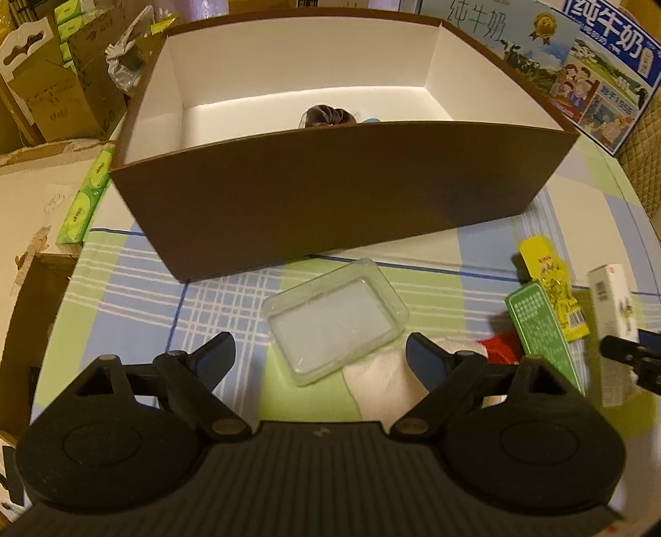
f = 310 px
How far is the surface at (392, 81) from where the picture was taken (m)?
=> 0.371 m
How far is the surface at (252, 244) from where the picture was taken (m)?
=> 0.204 m
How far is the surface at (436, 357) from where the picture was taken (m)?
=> 0.111 m
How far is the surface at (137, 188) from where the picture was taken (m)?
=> 0.131 m
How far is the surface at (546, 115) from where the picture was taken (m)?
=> 0.214 m
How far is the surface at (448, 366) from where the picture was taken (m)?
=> 0.102 m
